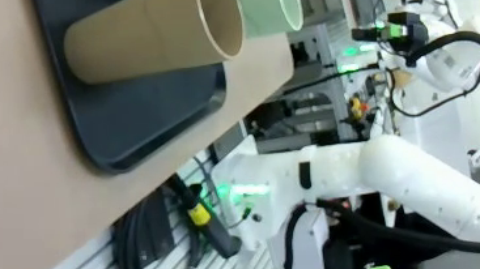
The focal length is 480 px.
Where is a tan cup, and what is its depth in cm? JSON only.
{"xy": [183, 24], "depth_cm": 37.4}
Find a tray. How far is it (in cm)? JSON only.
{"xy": [123, 122], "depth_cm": 50.7}
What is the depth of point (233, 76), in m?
0.78
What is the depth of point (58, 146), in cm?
41.9
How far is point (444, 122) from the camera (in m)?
2.43
